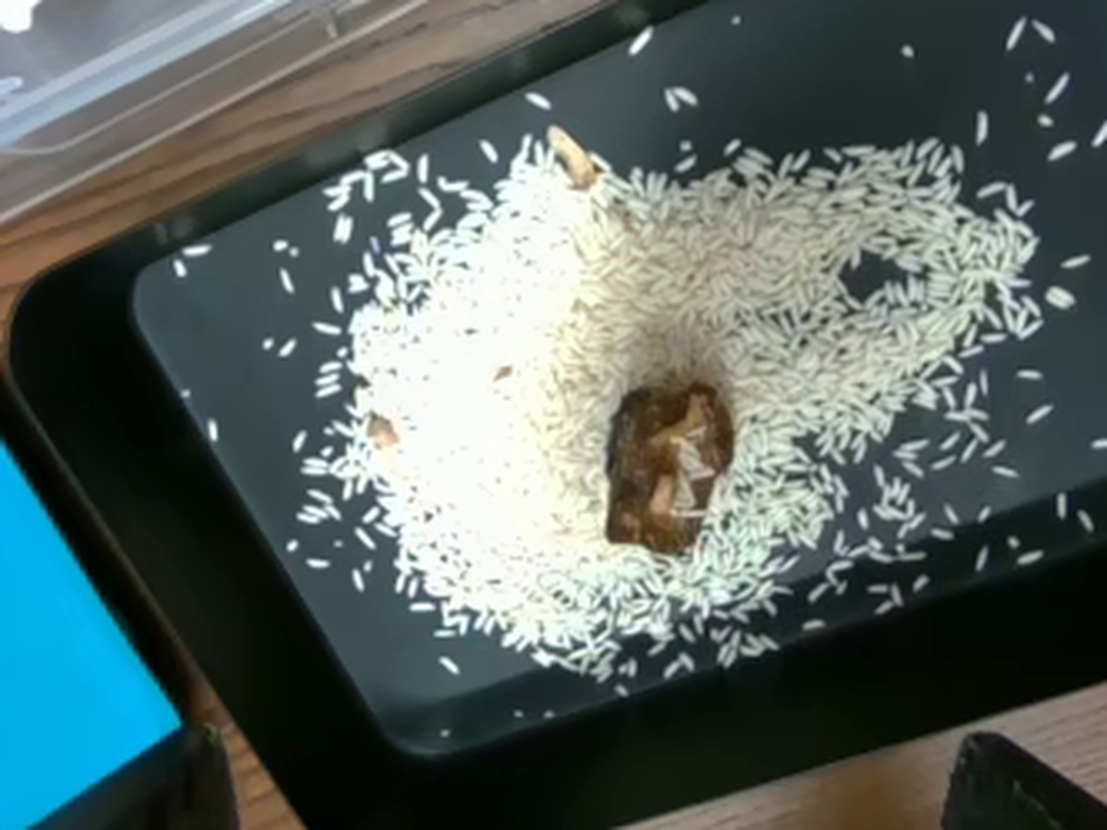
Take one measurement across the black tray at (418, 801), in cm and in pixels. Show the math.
Actual size: about 19.3 cm
Edges: (576, 23), (909, 736)
Apparent size = sqrt((909 - 576)^2 + (736 - 23)^2) = 787 px
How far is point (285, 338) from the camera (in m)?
0.28
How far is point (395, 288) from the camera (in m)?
0.27
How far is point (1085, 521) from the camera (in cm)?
28.2
